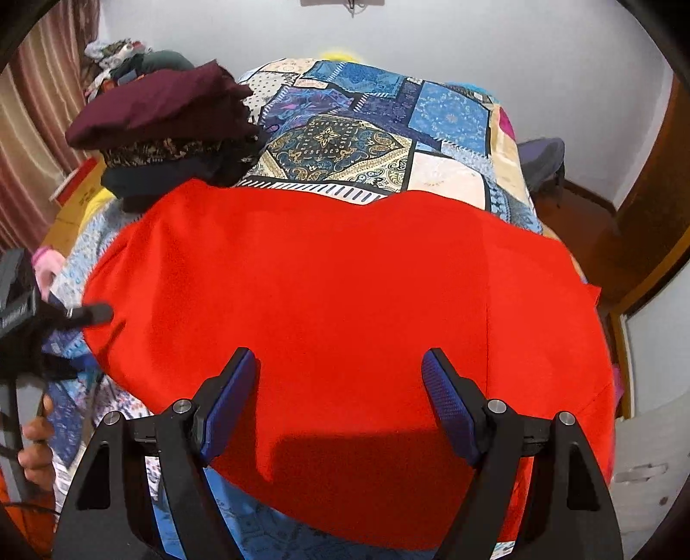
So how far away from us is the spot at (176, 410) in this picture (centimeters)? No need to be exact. 7 centimetres
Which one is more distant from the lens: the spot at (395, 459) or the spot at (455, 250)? the spot at (455, 250)
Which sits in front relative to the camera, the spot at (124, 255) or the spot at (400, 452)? the spot at (400, 452)
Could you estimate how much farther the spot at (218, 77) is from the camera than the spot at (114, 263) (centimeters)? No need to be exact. 3 centimetres
